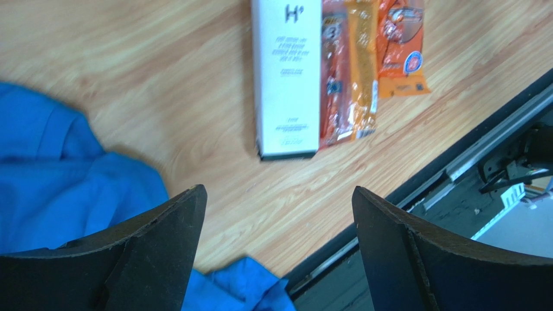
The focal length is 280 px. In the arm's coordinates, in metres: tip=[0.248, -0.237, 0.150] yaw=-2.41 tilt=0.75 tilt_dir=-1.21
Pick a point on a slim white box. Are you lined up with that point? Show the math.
Slim white box: at (287, 20)
Where the gripper would land if it went straight down: (235, 152)
Gap right in the image ≈ 0.039 m
Gap up in the image ≈ 0.117 m
Image right, in the arm's axes = (cos(yaw), sin(yaw)) = (cos(-2.41), sin(-2.41)) = (-0.744, -0.668)
Image up, in the arm's axes = (-sin(yaw), cos(yaw)) = (0.668, -0.744)
Move = gap right × image right + gap up × image up = 0.039 × (-0.744, -0.668) + 0.117 × (0.668, -0.744) = (0.049, -0.113) m
New position = tip + move = (0.248, -0.237) + (0.049, -0.113) = (0.297, -0.350) m
Length of the move = √(0.049² + (-0.113)²) = 0.123 m
Lined up (within 0.02 m)? 0.123 ≥ 0.02, so no
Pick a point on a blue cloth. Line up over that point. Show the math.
Blue cloth: at (75, 188)
Where the gripper would land if it went straight down: (235, 152)
Gap right in the image ≈ -0.131 m
Gap up in the image ≈ -0.019 m
Image right, in the arm's axes = (cos(yaw), sin(yaw)) = (cos(-2.41), sin(-2.41)) = (-0.744, -0.668)
Image up, in the arm's axes = (-sin(yaw), cos(yaw)) = (0.668, -0.744)
Move = gap right × image right + gap up × image up = -0.131 × (-0.744, -0.668) + (-0.019) × (0.668, -0.744) = (0.085, 0.102) m
New position = tip + move = (0.248, -0.237) + (0.085, 0.102) = (0.333, -0.135) m
Length of the move = √(0.085² + 0.102²) = 0.133 m
Lined up to begin with (within 0.02 m)? 0.133 ≥ 0.02, so no
